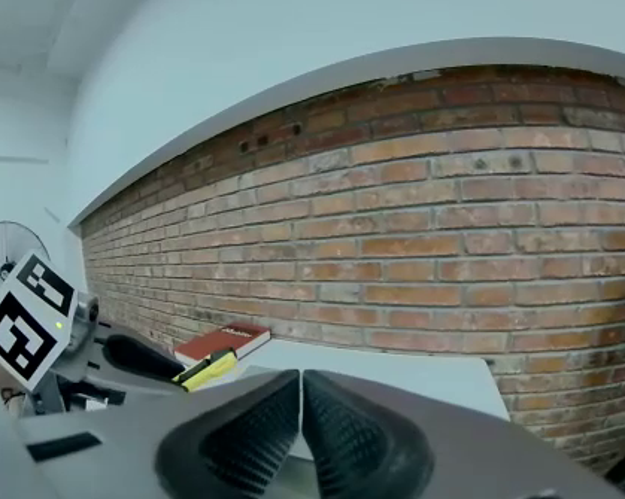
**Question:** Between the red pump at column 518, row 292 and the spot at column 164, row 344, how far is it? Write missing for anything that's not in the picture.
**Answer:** missing

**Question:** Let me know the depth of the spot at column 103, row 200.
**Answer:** 1.067 meters

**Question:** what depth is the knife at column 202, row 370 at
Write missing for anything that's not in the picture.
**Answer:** 0.196 meters

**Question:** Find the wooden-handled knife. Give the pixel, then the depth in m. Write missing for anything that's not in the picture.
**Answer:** missing

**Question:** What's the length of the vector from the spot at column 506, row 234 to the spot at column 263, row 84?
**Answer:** 0.640 meters

